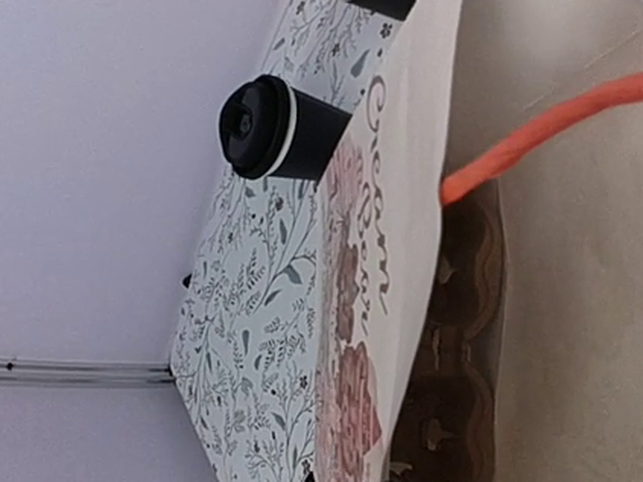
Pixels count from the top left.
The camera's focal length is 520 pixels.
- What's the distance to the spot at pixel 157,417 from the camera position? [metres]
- 0.816 m
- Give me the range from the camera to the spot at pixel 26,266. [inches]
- 26.9 in
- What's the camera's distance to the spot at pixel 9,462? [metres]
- 0.608 m
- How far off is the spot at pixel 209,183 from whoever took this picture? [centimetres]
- 76.3 cm
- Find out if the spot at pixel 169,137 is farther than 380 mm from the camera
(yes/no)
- yes
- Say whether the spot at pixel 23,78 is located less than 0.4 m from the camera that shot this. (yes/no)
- no
